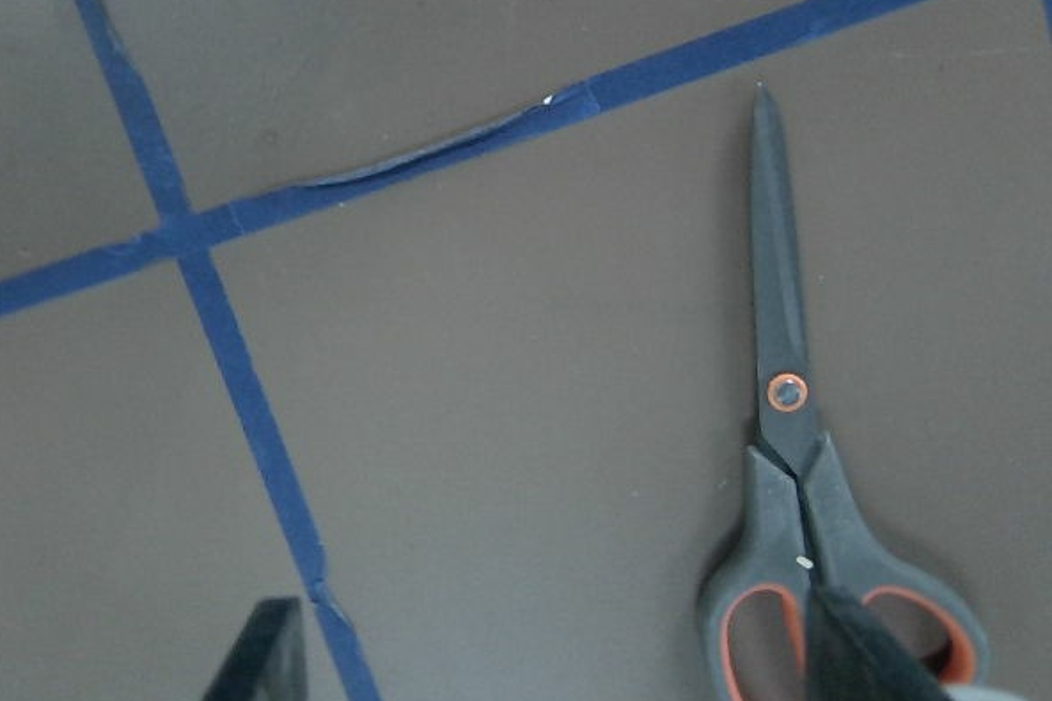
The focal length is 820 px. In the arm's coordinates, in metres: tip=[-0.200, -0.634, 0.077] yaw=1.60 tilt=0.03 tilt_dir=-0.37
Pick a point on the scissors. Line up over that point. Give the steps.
Scissors: at (806, 543)
Going straight down, the gripper lands at: (534, 476)
Gap right in the picture ≈ 0.076 m
Gap up in the picture ≈ -0.018 m
Picture right, in the arm's axes = (cos(yaw), sin(yaw)) = (cos(1.60), sin(1.60)) = (-0.029, 1.000)
Picture up, in the arm's axes = (-sin(yaw), cos(yaw)) = (-1.000, -0.029)
Move = gap right × picture right + gap up × picture up = 0.076 × (-0.029, 1.000) + (-0.018) × (-1.000, -0.029) = (0.016, 0.077) m
Goal = tip + move = (-0.200, -0.634) + (0.016, 0.077) = (-0.184, -0.557) m
Length of the move = √(0.016² + 0.077²) = 0.079 m
Lined up before the move (within 0.02 m)? 0.079 ≥ 0.02, so no
